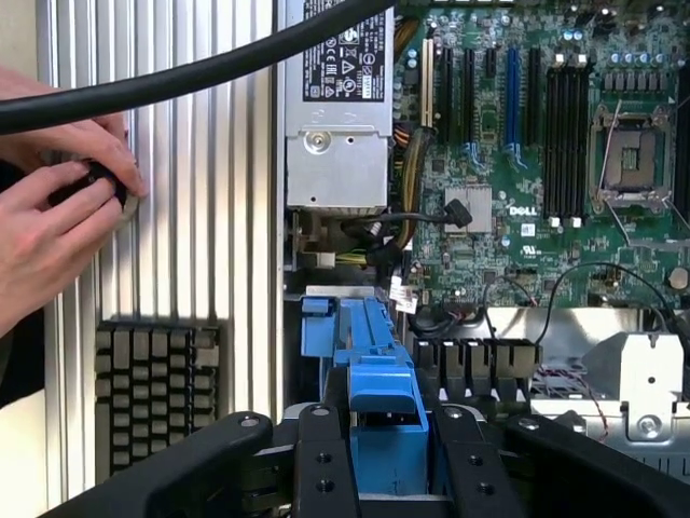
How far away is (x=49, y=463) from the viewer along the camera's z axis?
1.485 feet

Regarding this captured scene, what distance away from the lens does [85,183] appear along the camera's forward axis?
15.58 inches

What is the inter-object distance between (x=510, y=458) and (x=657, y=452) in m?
0.333

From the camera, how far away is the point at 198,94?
434 millimetres

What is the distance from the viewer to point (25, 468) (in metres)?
0.455

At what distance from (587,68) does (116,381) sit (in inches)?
21.17

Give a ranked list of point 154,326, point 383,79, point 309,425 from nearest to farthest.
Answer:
1. point 309,425
2. point 383,79
3. point 154,326

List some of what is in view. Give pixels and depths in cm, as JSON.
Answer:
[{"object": "blue plastic carrier", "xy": [383, 427], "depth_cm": 11.2}, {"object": "keyboard", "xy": [157, 378], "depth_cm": 41.5}]

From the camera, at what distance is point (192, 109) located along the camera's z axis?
435 mm

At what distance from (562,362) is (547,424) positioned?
37.6 cm

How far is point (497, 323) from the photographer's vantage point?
16.86 inches

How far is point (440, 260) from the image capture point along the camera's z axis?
1.364ft

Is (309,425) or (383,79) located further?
(383,79)

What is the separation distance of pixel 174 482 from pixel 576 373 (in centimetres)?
41.7

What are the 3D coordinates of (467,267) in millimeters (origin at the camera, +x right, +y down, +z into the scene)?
(120, 3, 415)

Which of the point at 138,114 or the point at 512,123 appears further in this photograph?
the point at 138,114

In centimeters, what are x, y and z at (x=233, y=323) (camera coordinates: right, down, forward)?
(-11.6, 6.2, 44.3)

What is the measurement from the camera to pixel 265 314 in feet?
1.434
